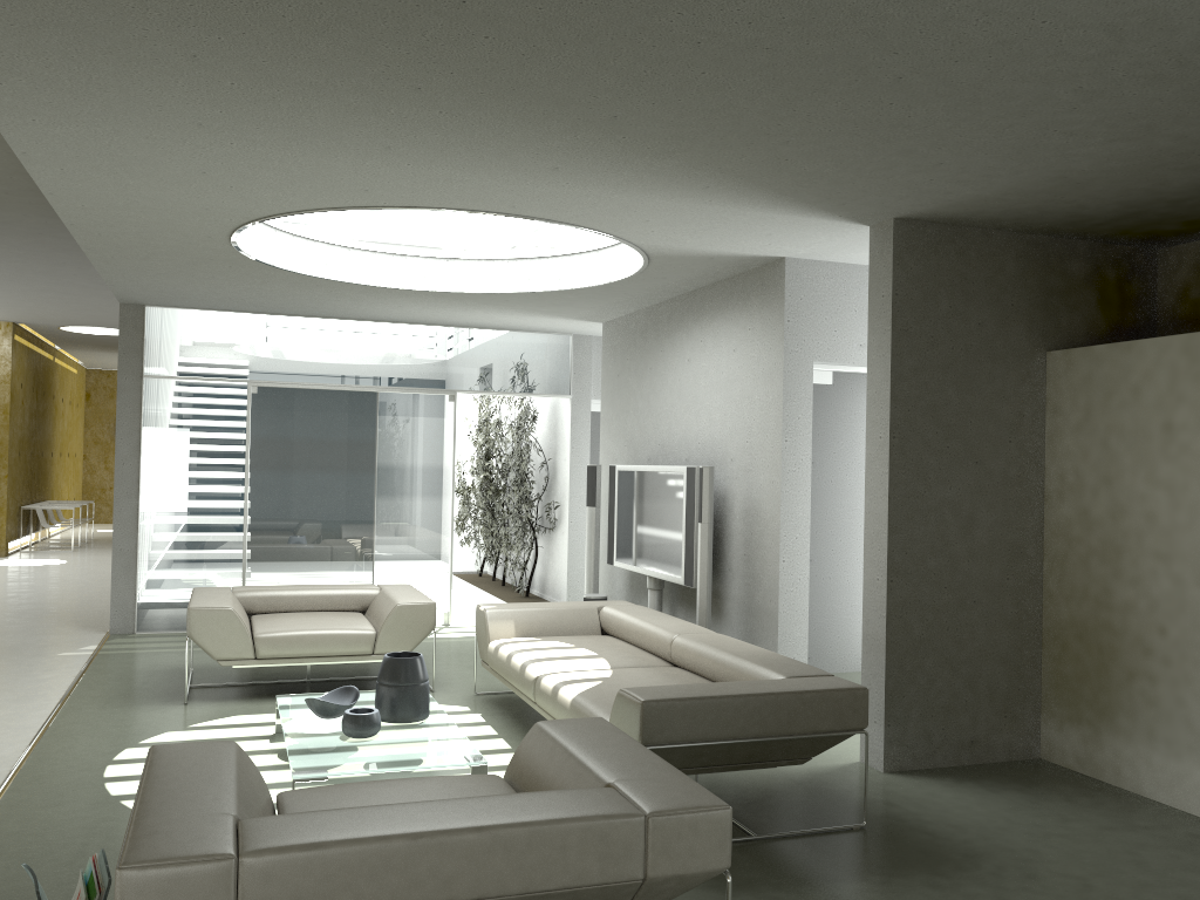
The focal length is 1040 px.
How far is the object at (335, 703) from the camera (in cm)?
507.1
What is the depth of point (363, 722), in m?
4.68
